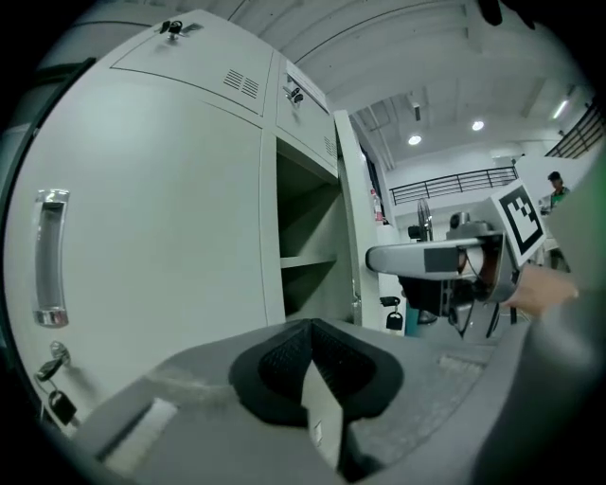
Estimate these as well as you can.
Judge whether the surface at (289, 293) lies more than 200 millimeters away from the camera. Format: JSON
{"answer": true}
Depth to the surface at (375, 148), please. (in millimeters) Format: JSON
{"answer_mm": 4254}
farther from camera: the surface at (179, 223) than the surface at (246, 117)? Format: JSON
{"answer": false}
I'd like the distance from the camera to the surface at (236, 170). (in millimeters) Format: JSON
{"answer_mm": 154}
Which is closest to the camera between the surface at (382, 197) and the surface at (255, 307)? Format: JSON
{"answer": "surface at (255, 307)"}
